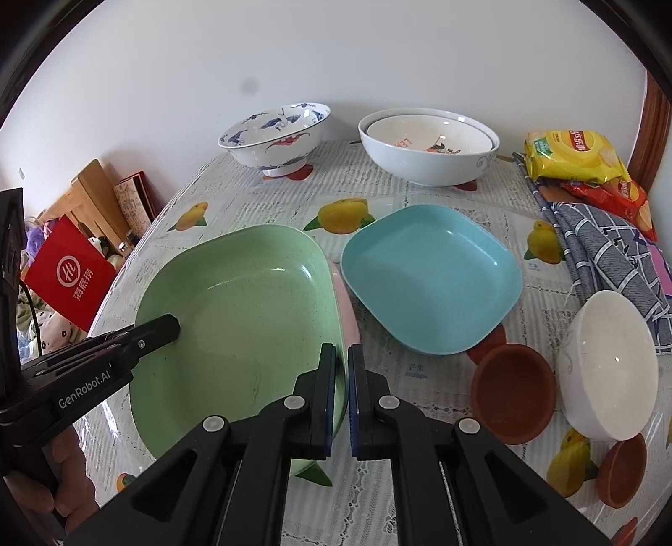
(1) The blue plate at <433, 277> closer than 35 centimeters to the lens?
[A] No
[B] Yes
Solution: B
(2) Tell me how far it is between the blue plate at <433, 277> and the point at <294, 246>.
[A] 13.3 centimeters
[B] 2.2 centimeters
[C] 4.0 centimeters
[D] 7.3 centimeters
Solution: A
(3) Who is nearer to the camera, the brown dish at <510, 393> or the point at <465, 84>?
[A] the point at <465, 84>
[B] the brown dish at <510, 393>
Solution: B
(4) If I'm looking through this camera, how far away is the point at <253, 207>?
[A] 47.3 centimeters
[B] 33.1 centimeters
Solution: B
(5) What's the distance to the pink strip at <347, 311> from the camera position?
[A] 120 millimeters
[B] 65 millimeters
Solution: A
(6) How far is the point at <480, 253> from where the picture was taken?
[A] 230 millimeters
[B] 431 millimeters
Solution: A
